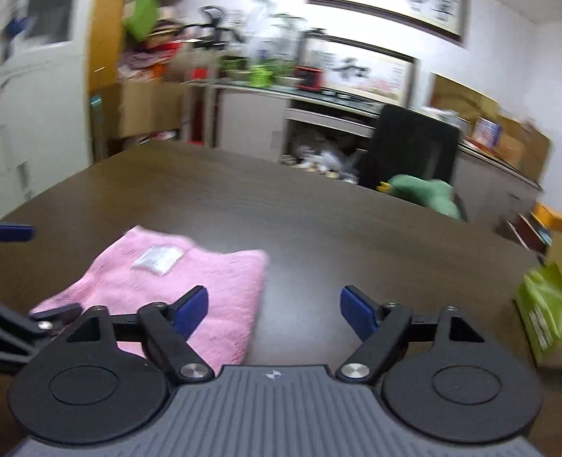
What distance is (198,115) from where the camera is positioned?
5.197 ft

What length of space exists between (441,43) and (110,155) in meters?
2.31

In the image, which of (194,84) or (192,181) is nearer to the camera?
(192,181)

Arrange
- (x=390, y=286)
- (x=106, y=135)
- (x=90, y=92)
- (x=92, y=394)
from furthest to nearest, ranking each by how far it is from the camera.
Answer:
1. (x=106, y=135)
2. (x=90, y=92)
3. (x=390, y=286)
4. (x=92, y=394)

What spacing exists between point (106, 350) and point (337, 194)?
449 mm

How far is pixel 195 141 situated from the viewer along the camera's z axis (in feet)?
5.44

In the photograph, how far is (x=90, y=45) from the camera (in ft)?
3.38

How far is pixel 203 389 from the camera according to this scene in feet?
0.16

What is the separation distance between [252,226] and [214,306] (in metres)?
0.16

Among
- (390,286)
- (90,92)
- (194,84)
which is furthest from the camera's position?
(194,84)

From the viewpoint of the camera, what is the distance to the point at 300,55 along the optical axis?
1.68 meters

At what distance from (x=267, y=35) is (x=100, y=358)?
2.07 meters

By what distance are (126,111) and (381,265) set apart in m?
1.47

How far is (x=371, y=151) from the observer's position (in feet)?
3.84

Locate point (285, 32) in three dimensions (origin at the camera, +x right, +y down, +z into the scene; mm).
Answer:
(37, -1400, 1578)

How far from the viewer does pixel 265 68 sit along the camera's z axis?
1.39 metres

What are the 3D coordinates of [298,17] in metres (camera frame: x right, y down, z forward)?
(0.130, -1.455, 1.464)

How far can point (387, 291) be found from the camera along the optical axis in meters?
0.28

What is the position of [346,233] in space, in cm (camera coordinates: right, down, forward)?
(9.1, 0.6, 36.9)

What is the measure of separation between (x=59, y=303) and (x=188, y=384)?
0.666 ft

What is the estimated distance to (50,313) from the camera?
14.1 cm

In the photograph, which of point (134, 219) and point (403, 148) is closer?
point (134, 219)

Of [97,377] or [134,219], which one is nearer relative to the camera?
[97,377]
